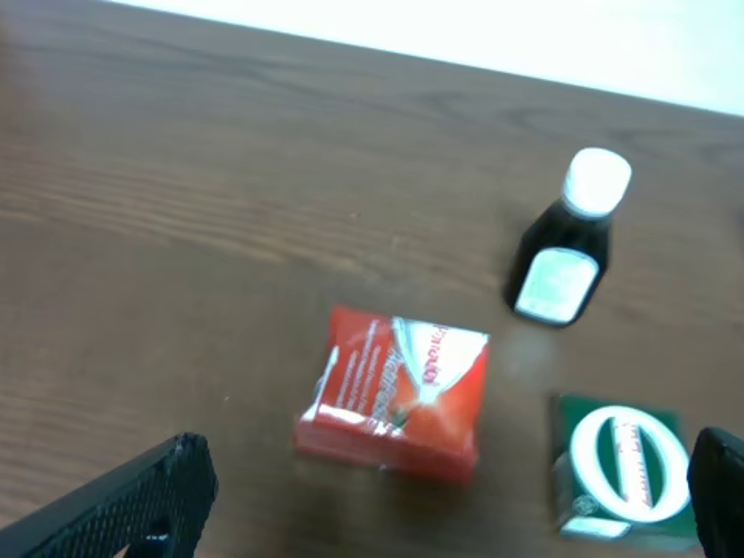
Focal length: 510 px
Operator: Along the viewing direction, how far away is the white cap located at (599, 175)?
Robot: About 10.0 in.
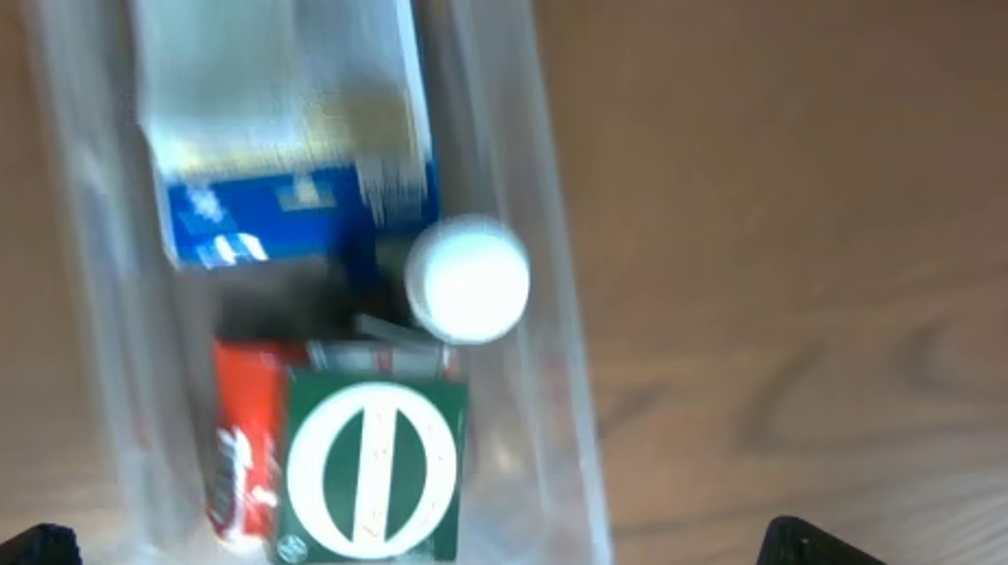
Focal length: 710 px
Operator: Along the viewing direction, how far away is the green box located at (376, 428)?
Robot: About 9.0 in.
